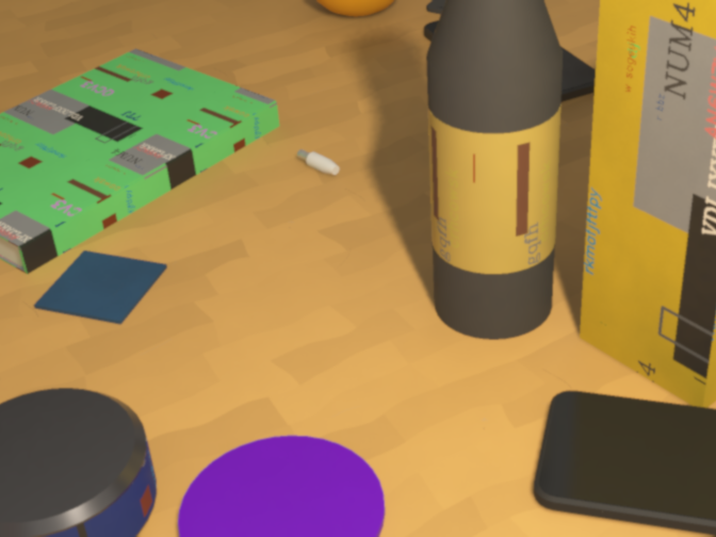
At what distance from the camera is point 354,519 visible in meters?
0.488

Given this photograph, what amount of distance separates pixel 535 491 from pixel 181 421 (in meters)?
0.166

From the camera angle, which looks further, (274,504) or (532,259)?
(532,259)

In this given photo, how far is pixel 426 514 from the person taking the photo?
0.493 metres

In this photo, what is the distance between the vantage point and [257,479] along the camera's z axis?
0.509 m

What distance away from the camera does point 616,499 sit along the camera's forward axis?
18.96 inches

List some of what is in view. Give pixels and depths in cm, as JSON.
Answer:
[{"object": "plug", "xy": [319, 162], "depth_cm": 71.4}, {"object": "tile", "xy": [101, 287], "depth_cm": 63.3}, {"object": "book", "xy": [82, 156], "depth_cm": 71.5}, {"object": "can", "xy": [49, 469], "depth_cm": 47.9}]

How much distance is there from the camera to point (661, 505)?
47.7 centimetres

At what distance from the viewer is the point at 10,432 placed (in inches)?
19.60

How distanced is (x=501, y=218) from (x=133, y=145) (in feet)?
0.905

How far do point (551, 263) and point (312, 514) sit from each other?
0.174 metres

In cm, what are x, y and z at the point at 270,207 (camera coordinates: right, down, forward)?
(-5.1, -3.5, 69.1)

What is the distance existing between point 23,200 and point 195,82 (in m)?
0.159

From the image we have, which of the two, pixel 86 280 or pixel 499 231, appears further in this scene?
pixel 86 280

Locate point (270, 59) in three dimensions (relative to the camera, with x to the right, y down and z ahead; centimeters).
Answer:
(-6.2, -14.9, 84.9)

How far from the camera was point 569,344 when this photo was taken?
57.4cm

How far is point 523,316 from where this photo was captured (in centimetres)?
57.6

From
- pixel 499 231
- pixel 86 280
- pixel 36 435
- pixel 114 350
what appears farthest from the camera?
pixel 86 280
